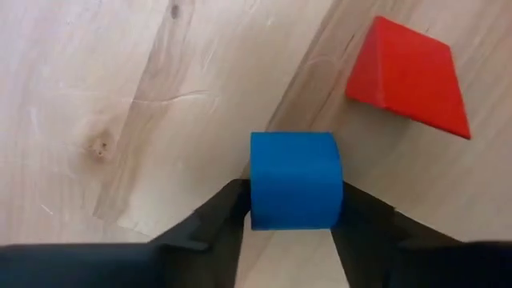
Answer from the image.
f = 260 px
Input: Taking max over x of the image's centre point and the small red block at pixel (402, 80), which would be picked, the centre or the object?
Output: The object
Input: If you crop this photo from the bottom edge upward, is the blue block at pixel (296, 161) the last of the two to be cut away, compared with the small red block at pixel (402, 80)?
Output: No
Input: If a robot told to pick up whichever of the blue block at pixel (296, 161) or the small red block at pixel (402, 80) is on the left grabbed the wrong one, which did it grab?
Output: The small red block
